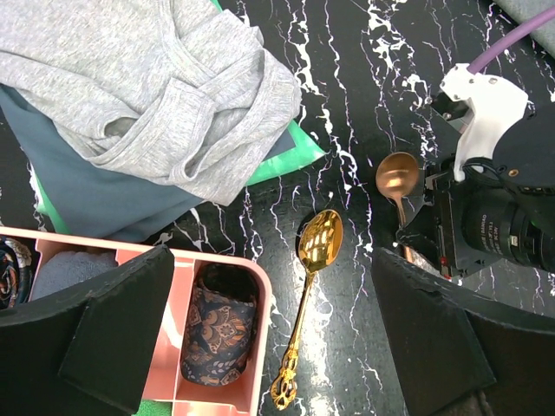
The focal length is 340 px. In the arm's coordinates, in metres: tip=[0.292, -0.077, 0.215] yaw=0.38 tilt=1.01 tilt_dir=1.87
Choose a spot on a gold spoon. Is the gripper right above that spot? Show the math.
Gold spoon: at (323, 234)
Going straight down, the gripper lands at: (249, 256)
Error right in the image ≈ 0.070 m
Error up in the image ≈ 0.023 m
Image right, in the arm's axes = (cos(yaw), sin(yaw)) = (cos(0.38), sin(0.38)) = (0.929, 0.371)
Image up, in the arm's axes = (-sin(yaw), cos(yaw)) = (-0.371, 0.929)
Move = error right × image right + error up × image up = 0.070 × (0.929, 0.371) + 0.023 × (-0.371, 0.929) = (0.056, 0.047) m
Goal = tip + move = (0.292, -0.077) + (0.056, 0.047) = (0.348, -0.030) m
Length of the move = √(0.056² + 0.047²) = 0.073 m
Lined up (within 0.02 m)? 0.073 ≥ 0.02, so no
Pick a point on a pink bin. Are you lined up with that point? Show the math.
Pink bin: at (236, 399)
Going straight down, the gripper lands at: (249, 256)
Error right in the image ≈ -0.011 m
Error up in the image ≈ -0.114 m
Image right, in the arm's axes = (cos(yaw), sin(yaw)) = (cos(0.38), sin(0.38)) = (0.929, 0.371)
Image up, in the arm's axes = (-sin(yaw), cos(yaw)) = (-0.371, 0.929)
Move = error right × image right + error up × image up = -0.011 × (0.929, 0.371) + (-0.114) × (-0.371, 0.929) = (0.032, -0.110) m
Goal = tip + move = (0.292, -0.077) + (0.032, -0.110) = (0.324, -0.187) m
Length of the move = √(0.032² + (-0.110)²) = 0.115 m
Lined up (within 0.02 m)? 0.115 ≥ 0.02, so no
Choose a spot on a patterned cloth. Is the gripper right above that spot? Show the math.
Patterned cloth: at (220, 329)
Going straight down, the gripper lands at: (249, 256)
Error right in the image ≈ -0.025 m
Error up in the image ≈ -0.054 m
Image right, in the arm's axes = (cos(yaw), sin(yaw)) = (cos(0.38), sin(0.38)) = (0.929, 0.371)
Image up, in the arm's axes = (-sin(yaw), cos(yaw)) = (-0.371, 0.929)
Move = error right × image right + error up × image up = -0.025 × (0.929, 0.371) + (-0.054) × (-0.371, 0.929) = (-0.003, -0.059) m
Goal = tip + move = (0.292, -0.077) + (-0.003, -0.059) = (0.289, -0.136) m
Length of the move = √((-0.003)² + (-0.059)²) = 0.059 m
Lined up (within 0.02 m)? 0.059 ≥ 0.02, so no
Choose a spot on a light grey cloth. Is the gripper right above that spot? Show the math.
Light grey cloth: at (166, 93)
Going straight down, the gripper lands at: (249, 256)
Error right in the image ≈ -0.080 m
Error up in the image ≈ 0.143 m
Image right, in the arm's axes = (cos(yaw), sin(yaw)) = (cos(0.38), sin(0.38)) = (0.929, 0.371)
Image up, in the arm's axes = (-sin(yaw), cos(yaw)) = (-0.371, 0.929)
Move = error right × image right + error up × image up = -0.080 × (0.929, 0.371) + 0.143 × (-0.371, 0.929) = (-0.127, 0.103) m
Goal = tip + move = (0.292, -0.077) + (-0.127, 0.103) = (0.165, 0.026) m
Length of the move = √((-0.127)² + 0.103²) = 0.164 m
Lined up (within 0.02 m)? 0.164 ≥ 0.02, so no
